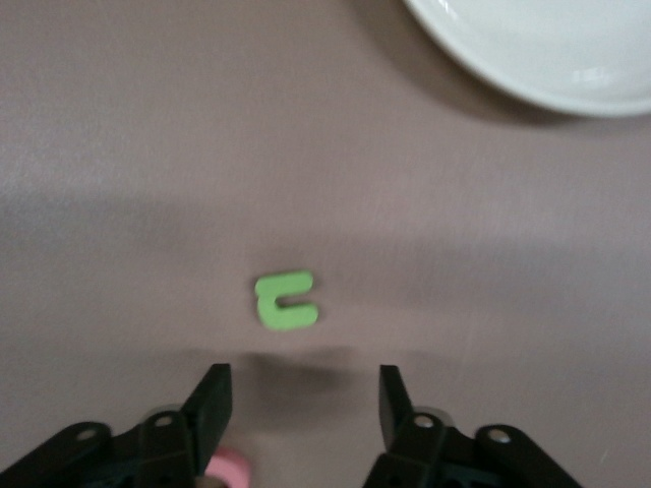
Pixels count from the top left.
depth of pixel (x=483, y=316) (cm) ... 18.1
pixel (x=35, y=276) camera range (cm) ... 16.0
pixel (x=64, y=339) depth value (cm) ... 16.3
